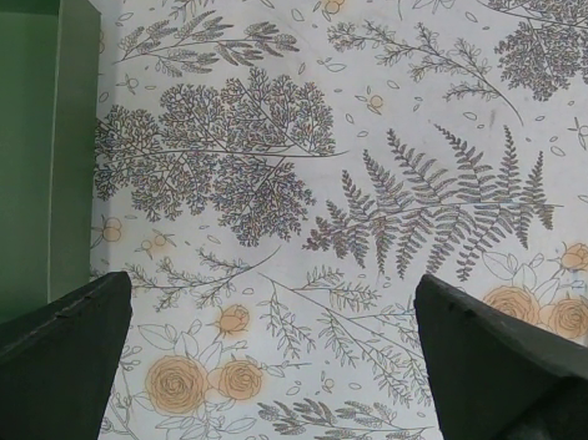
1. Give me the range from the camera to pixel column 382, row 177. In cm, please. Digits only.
30.2
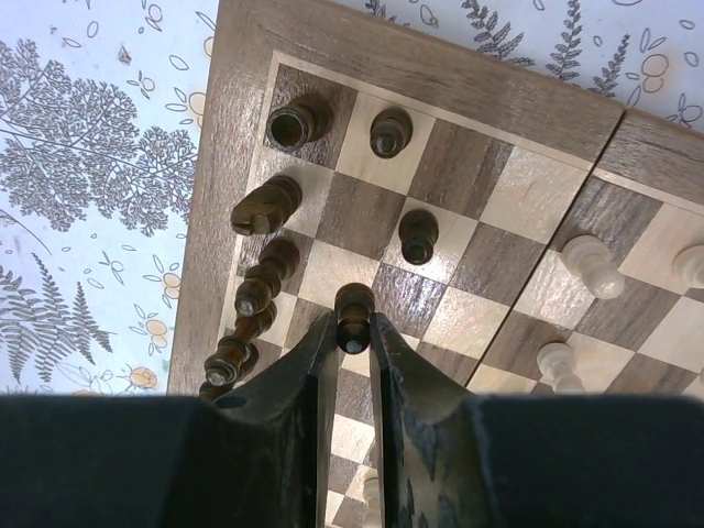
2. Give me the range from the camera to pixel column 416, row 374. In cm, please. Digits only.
9.0
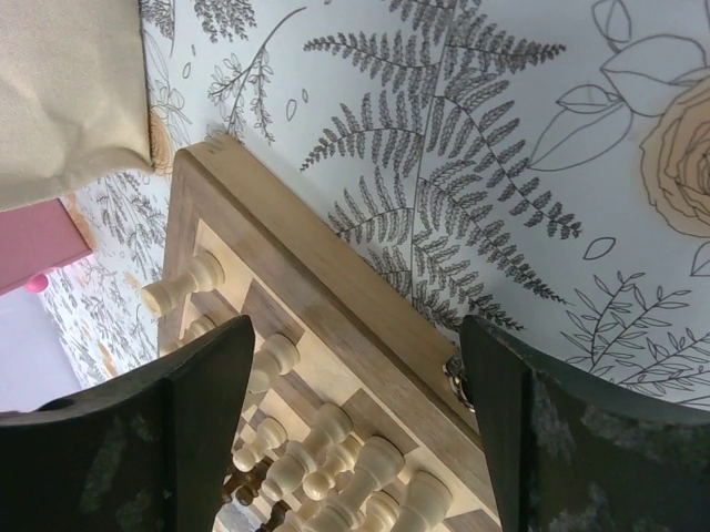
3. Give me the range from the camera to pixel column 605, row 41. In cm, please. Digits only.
9.2
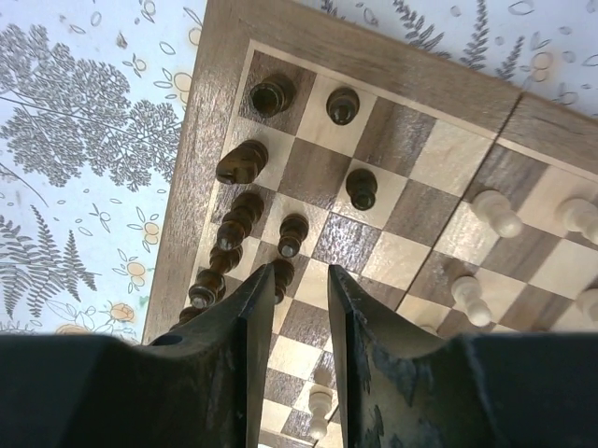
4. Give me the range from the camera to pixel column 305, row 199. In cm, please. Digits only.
19.2
